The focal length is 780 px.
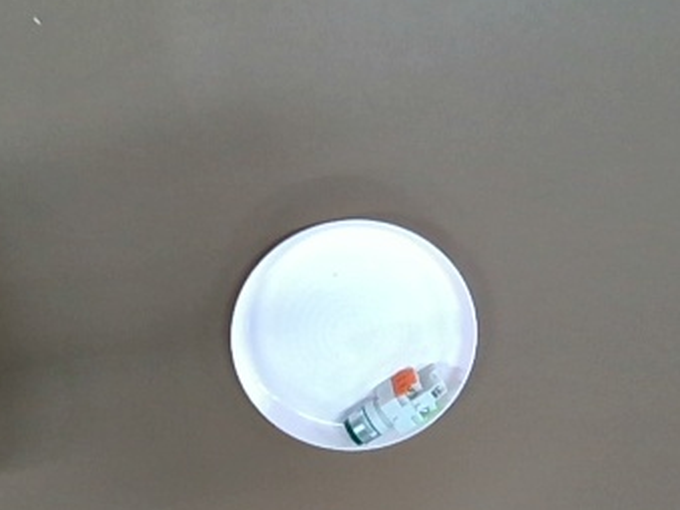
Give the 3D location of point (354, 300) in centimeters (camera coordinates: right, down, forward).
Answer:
(1.1, 3.5, 58.9)

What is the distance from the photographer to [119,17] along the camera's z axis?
21.14 inches

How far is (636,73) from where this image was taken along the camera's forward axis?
557 mm

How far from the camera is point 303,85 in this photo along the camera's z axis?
552 millimetres

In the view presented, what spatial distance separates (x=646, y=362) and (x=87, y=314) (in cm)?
44.0

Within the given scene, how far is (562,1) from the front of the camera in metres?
0.54

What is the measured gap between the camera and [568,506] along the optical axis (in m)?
0.64

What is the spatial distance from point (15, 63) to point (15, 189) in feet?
0.28

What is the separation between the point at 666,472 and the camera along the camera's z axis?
25.15 inches

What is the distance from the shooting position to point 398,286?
0.59 metres

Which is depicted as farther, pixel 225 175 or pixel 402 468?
pixel 402 468

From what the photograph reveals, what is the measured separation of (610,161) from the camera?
571mm

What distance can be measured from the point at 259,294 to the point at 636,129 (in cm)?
29.8

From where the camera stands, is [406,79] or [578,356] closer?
[406,79]

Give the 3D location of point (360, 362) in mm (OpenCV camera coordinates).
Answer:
(16, 84, 601)

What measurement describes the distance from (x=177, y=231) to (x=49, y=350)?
0.14m

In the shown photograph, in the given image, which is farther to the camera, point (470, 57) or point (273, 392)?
point (273, 392)

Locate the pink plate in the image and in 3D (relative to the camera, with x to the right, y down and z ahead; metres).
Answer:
[327,314], at (-0.009, 0.046, 0.591)
